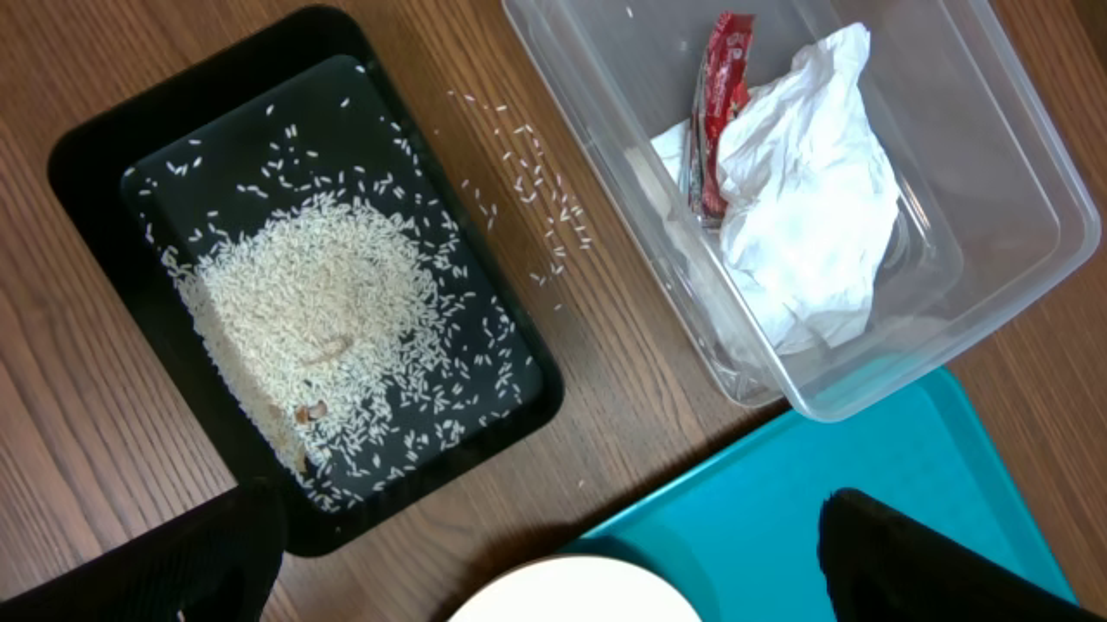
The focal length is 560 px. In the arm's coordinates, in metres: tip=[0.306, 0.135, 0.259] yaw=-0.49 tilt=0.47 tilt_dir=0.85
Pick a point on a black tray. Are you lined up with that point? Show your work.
Black tray: at (294, 66)
Where the gripper would land: (507, 367)
Gap right in the picture ≈ -0.131 m
Gap up in the picture ≈ 0.184 m
Picture right, in the arm's axes = (cos(yaw), sin(yaw)) = (cos(-0.49), sin(-0.49)) = (0.882, -0.471)
Picture up, in the arm's axes = (-sin(yaw), cos(yaw)) = (0.471, 0.882)
Move = gap right × picture right + gap up × picture up = -0.131 × (0.882, -0.471) + 0.184 × (0.471, 0.882) = (-0.029, 0.224) m
Goal = tip + move = (0.306, 0.135) + (-0.029, 0.224) = (0.277, 0.359) m
Length of the move = √((-0.029)² + 0.224²) = 0.226 m
Lined up (within 0.02 m)? 0.226 ≥ 0.02, so no
